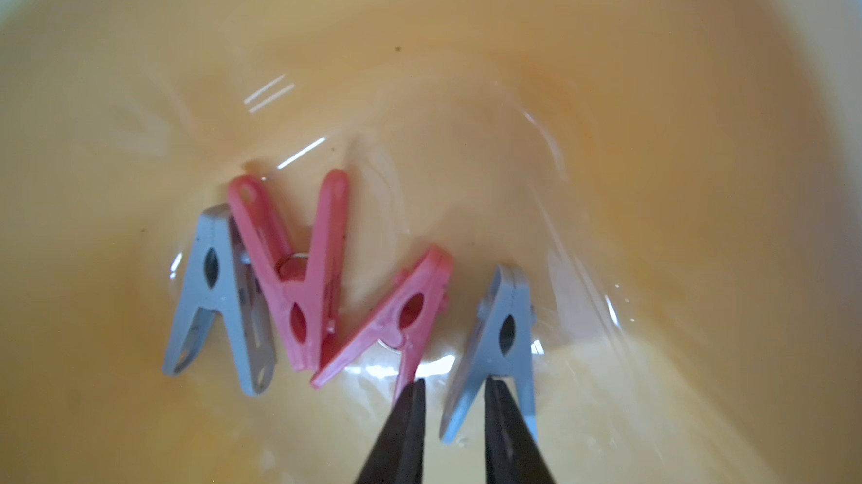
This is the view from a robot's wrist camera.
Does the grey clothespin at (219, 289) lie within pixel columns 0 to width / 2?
yes

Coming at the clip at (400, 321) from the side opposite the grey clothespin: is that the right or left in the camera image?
right

